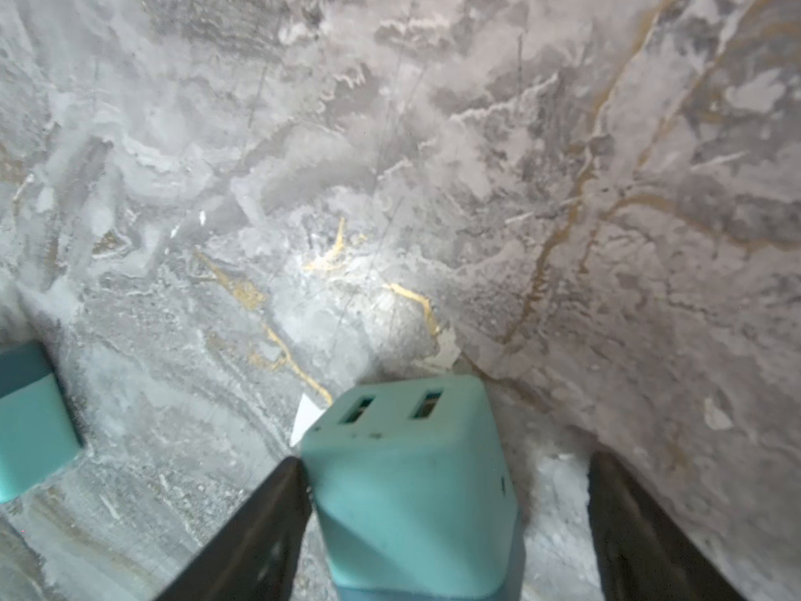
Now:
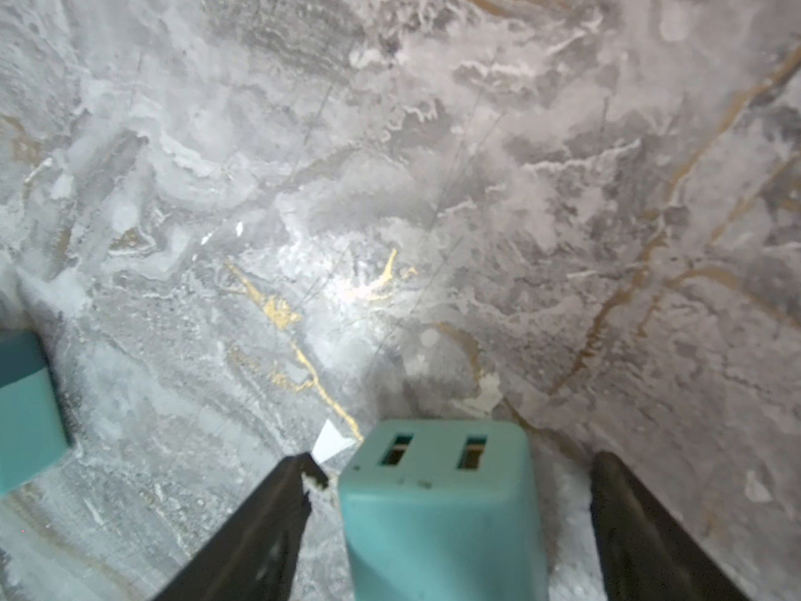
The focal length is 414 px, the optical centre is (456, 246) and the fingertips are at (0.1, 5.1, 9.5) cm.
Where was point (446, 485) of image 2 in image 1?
[397, 434]
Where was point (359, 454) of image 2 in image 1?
[323, 418]
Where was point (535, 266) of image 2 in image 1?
[474, 215]
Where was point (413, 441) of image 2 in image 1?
[374, 402]
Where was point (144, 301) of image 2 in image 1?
[128, 299]
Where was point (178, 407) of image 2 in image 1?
[170, 398]
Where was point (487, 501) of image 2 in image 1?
[435, 444]
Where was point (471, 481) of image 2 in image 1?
[422, 428]
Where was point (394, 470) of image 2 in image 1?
[351, 427]
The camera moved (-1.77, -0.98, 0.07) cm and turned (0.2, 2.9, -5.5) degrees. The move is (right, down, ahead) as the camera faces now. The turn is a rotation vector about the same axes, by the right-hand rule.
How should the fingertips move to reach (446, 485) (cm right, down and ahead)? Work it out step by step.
In image 1: (397, 434)
Lens distortion: small
Without the rotation = (397, 434) rotated by (-0.2, -2.9, 5.5) degrees = (357, 430)
Shift in x = 357 - 446 = -89 px
Pixels from centre = 357 - 456 = -99 px
Depth = (focal length * move right - pixels from centre * move ahead) / shift = (414 * (-1.77) - (-99) * 0.07) / (-89) = (-732.78 - (-6.93)) / (-89) = -725.85 / (-89) = 8.2 cm
Right of the camera ≈ -0.2 cm
Down from the camera ≈ 4.4 cm
Offset = (right, down, depth) - fingertips = (-0.2, 4.4, 8.2) - (0.1, 5.1, 9.5) = (-0.3, -0.7, -1.3) cm
Would the fingertips close on that exact spot? maybe
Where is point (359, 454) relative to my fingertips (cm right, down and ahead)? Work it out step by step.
In image 1: (323, 418)
Lens distortion: small
Without the rotation = (323, 418) rotated by (-0.2, -2.9, 5.5) degrees = (283, 408)
Shift in x = 283 - 359 = -76 px
Pixels from centre = 283 - 456 = -173 px
Depth = (focal length * move right - pixels from centre * move ahead) / shift = (414 * (-1.77) - (-173) * 0.07) / (-76) = (-732.78 - (-12.11)) / (-76) = -720.67 / (-76) = 9.5 cm
Right of the camera ≈ -2.2 cm
Down from the camera ≈ 4.5 cm
Offset = (right, down, depth) - fingertips = (-2.2, 4.5, 9.5) - (0.1, 5.1, 9.5) = (-2.3, -0.6, 0.0) cm
Would the fingertips close on that exact spot? maybe
